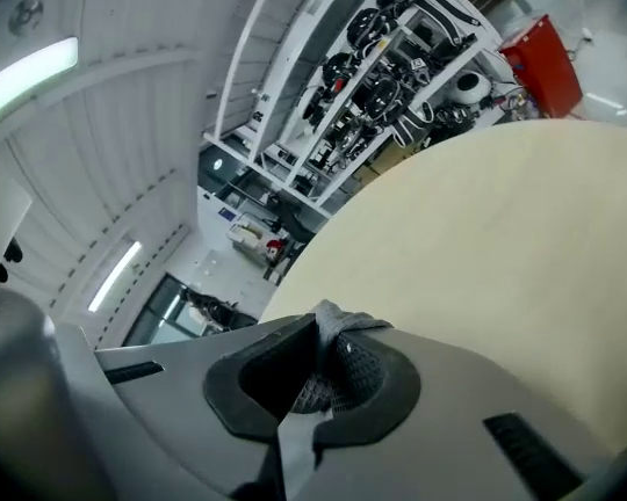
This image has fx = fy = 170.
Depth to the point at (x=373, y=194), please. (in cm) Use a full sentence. Along the camera's viewing axis, the point at (x=373, y=194) is 45.1cm out.
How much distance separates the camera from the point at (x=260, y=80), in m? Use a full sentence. In camera coordinates, the point at (x=260, y=80) has a depth of 1.231m.
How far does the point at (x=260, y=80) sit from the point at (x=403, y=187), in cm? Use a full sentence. Taking depth into account, the point at (x=403, y=187) and the point at (x=260, y=80) are 192.1cm apart.
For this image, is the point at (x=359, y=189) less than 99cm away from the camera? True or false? False
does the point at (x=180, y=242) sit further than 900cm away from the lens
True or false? False
